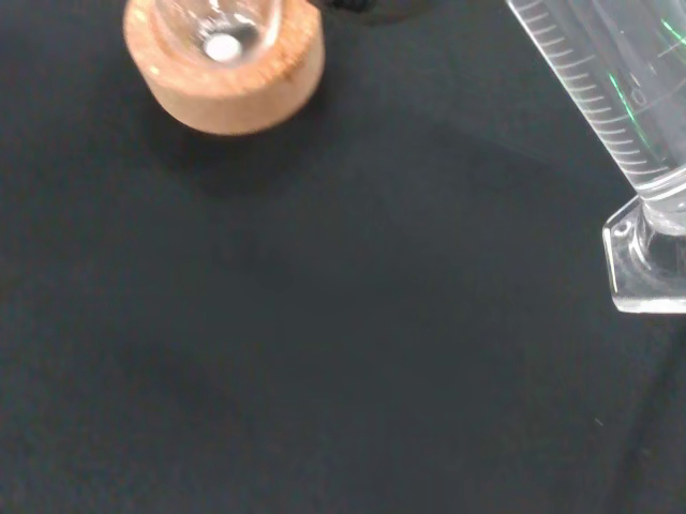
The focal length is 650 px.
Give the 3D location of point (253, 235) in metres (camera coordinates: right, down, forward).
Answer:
(-0.038, -0.010, 0.271)

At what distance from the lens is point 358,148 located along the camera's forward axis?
0.927 feet

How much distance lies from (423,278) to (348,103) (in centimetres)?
8.7

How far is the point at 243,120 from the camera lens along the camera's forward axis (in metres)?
0.274

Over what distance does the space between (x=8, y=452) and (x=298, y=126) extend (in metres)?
0.172

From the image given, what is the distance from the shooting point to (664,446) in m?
0.240

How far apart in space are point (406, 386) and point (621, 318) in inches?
3.44

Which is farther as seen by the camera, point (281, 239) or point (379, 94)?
point (379, 94)

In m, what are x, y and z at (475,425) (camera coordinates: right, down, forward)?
(0.048, 0.062, 0.243)

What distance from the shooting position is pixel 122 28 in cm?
30.6

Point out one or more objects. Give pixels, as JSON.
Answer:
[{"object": "stand", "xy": [225, 66]}]

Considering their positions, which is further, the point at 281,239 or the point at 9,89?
the point at 9,89

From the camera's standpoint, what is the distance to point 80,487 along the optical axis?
0.240m

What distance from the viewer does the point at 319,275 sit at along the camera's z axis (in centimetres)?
26.4

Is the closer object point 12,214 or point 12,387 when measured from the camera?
point 12,387

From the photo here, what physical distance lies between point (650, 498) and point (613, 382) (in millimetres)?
41

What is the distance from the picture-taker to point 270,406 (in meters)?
0.248

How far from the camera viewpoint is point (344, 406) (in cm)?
24.7
